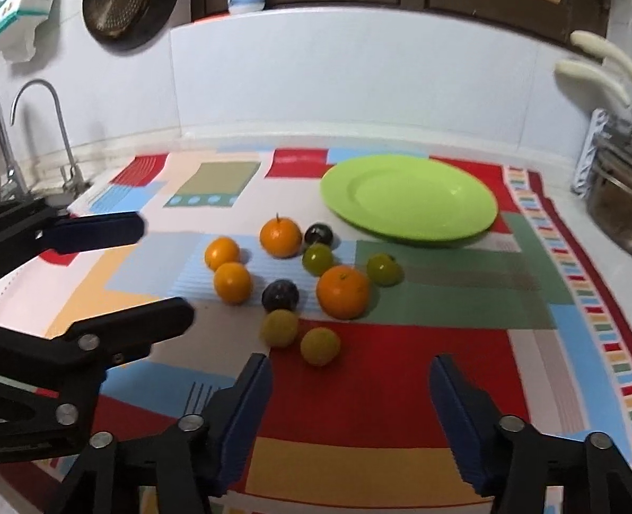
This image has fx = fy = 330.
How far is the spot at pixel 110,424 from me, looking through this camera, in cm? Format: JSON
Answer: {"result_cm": 17.6}
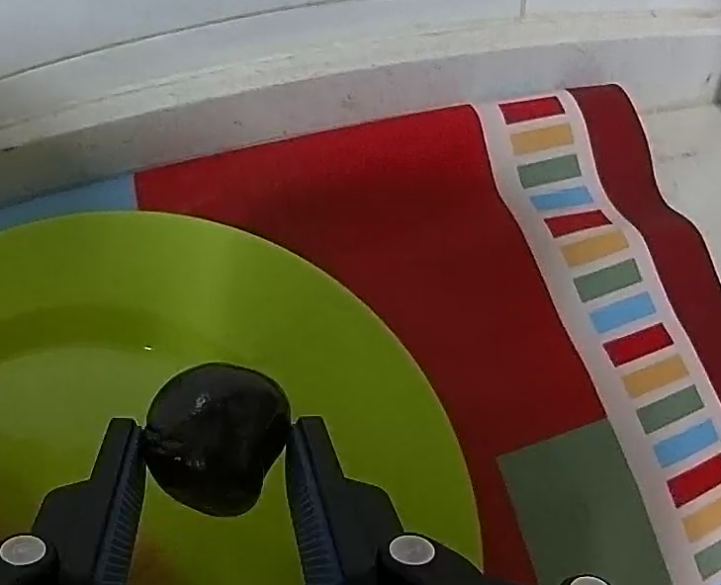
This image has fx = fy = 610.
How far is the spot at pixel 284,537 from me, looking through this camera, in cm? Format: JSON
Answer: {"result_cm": 14.3}
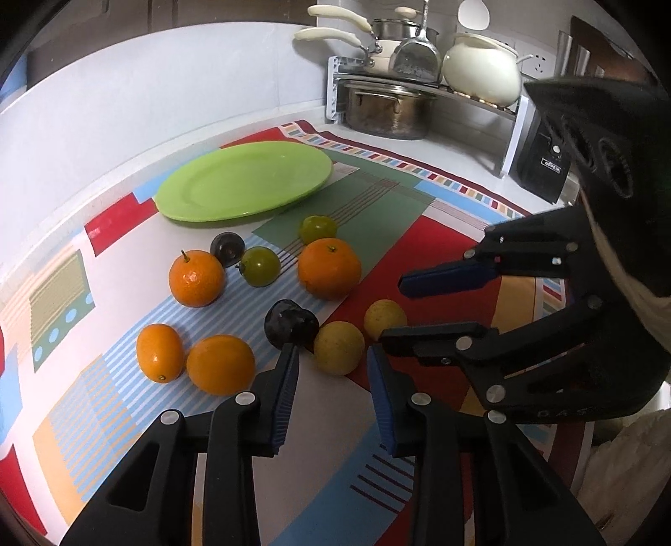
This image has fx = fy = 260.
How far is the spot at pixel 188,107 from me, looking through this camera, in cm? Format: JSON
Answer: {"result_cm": 27.4}
